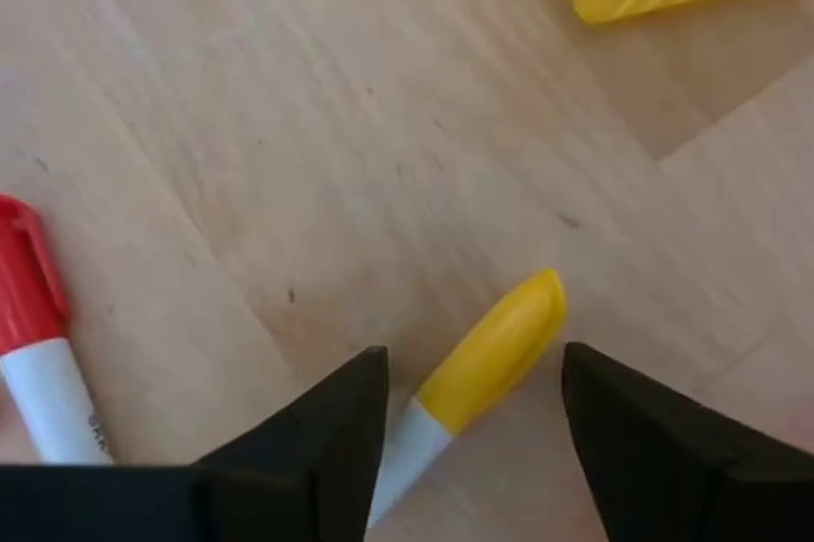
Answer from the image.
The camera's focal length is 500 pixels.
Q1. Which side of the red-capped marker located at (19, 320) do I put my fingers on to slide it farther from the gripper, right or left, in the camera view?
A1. Right.

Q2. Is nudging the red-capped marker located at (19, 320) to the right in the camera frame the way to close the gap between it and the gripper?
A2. Yes.

